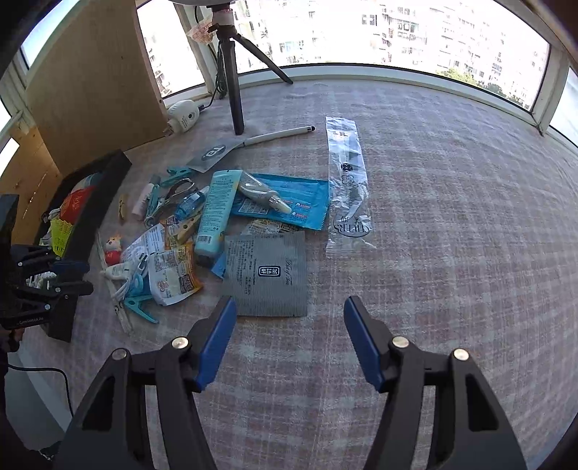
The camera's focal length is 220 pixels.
How far from the camera would you say the grey sachet @ (267, 275) is, in cm? A rough figure will do.
=> 19 centimeters
What's the spatial distance between point (327, 369) and the grey sachet @ (267, 275), in cm? A rough figure will do.
=> 9 centimeters
From this vantage point, how far off is point (316, 95), in cm? A rough figure will do.
=> 33 centimeters
I'd like to know how much farther point (258, 201) is than point (324, 313) from where the camera is. (in cm) A rough figure will do.
=> 4 centimeters
What's the depth to point (426, 299), in cm? A rough figure will do.
=> 17 centimeters
What is the depth value of point (150, 192), in cm? A rough figure will do.
=> 26 centimeters
Point (224, 308) closer than 20 centimeters to the lens? Return a boolean.
=> true
